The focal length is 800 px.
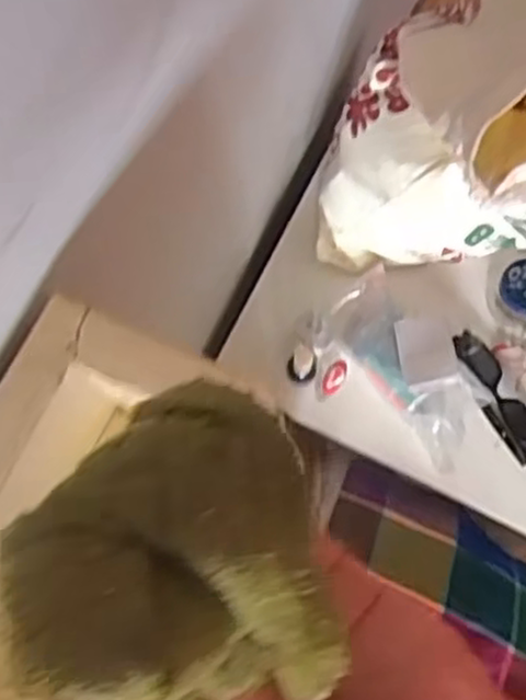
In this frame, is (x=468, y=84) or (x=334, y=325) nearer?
(x=468, y=84)

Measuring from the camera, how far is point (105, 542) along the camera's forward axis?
173 millimetres

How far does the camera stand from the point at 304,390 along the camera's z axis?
31.09 inches

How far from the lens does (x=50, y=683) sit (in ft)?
0.521

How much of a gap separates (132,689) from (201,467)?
0.146 ft

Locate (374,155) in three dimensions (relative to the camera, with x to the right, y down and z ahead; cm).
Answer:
(9.9, -17.3, 69.5)

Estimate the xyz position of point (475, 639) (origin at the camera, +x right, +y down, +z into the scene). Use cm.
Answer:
(18.4, 24.7, 71.9)

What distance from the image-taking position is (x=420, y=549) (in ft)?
2.459

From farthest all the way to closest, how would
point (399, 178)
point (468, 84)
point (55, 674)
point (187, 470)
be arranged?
1. point (399, 178)
2. point (468, 84)
3. point (187, 470)
4. point (55, 674)

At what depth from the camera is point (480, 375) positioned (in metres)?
0.801

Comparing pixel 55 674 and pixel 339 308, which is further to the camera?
pixel 339 308

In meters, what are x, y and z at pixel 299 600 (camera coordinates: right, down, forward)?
(0.008, 0.049, 0.167)

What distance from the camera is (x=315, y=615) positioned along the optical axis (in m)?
0.168

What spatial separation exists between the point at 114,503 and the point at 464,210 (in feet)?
1.797

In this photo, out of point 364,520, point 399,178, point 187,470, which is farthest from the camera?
point 364,520

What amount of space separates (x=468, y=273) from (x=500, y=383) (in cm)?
11.6

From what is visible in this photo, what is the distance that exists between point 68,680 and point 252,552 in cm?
4.0

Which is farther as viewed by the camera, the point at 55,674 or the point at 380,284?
the point at 380,284

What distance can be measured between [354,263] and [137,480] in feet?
2.142

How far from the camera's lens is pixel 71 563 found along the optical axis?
0.559ft

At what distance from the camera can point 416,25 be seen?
65.2 centimetres

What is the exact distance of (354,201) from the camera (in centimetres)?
75.8

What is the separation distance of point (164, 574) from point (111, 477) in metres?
0.024
